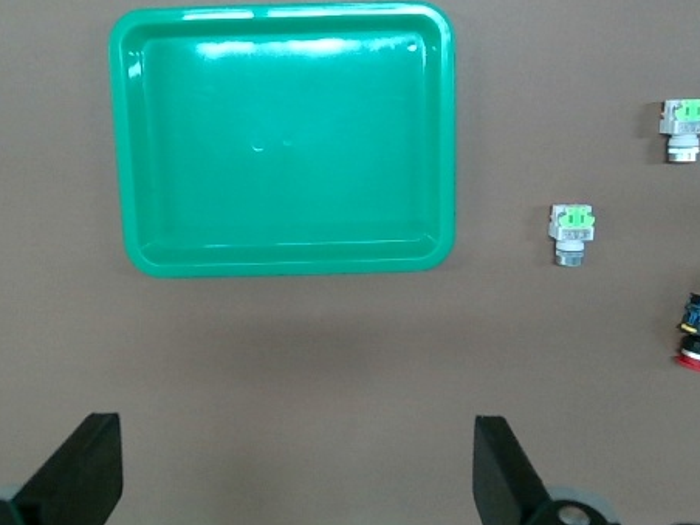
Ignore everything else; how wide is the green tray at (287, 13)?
Something like 12.9 inches.

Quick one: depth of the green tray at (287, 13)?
It's roughly 22.4 inches from the lens.

